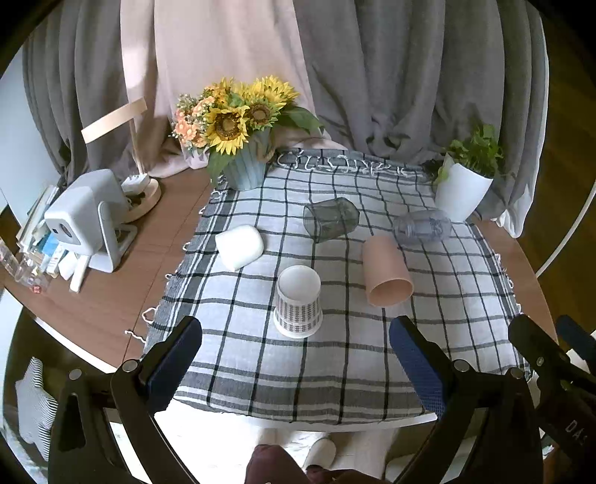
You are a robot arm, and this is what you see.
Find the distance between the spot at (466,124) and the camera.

43 centimeters from the camera.

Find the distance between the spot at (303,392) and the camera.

26 centimeters from the camera.

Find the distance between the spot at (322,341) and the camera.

31 centimeters from the camera.

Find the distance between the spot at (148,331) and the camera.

31 centimeters from the camera.

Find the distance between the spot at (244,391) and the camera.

26 centimeters from the camera.

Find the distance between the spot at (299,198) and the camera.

53 centimeters from the camera.

